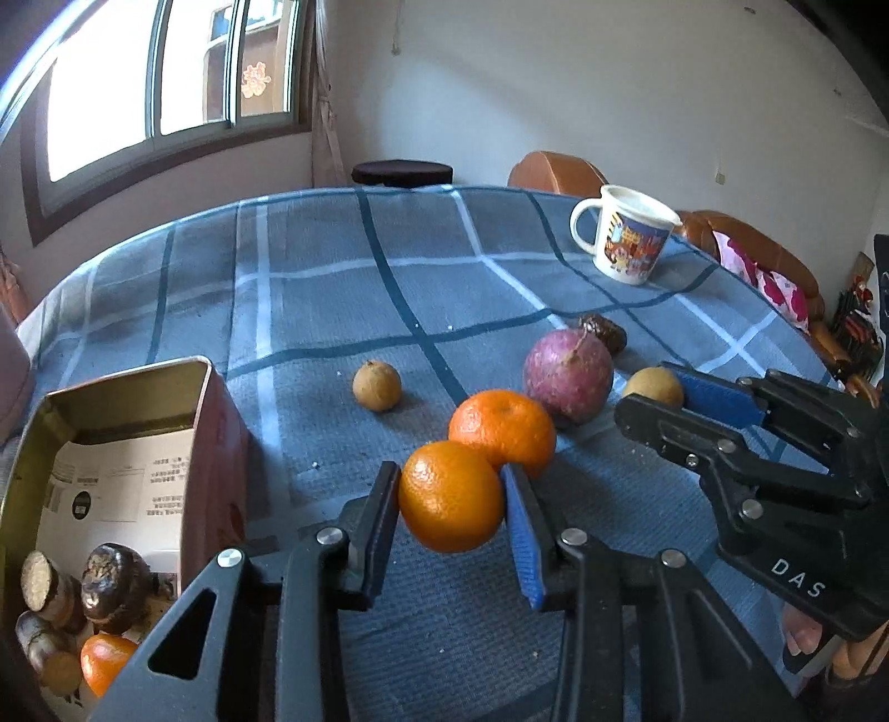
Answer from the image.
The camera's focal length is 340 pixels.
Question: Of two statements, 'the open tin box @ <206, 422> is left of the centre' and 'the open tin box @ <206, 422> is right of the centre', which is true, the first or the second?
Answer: The first

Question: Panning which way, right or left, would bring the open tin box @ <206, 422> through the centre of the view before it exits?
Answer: Left

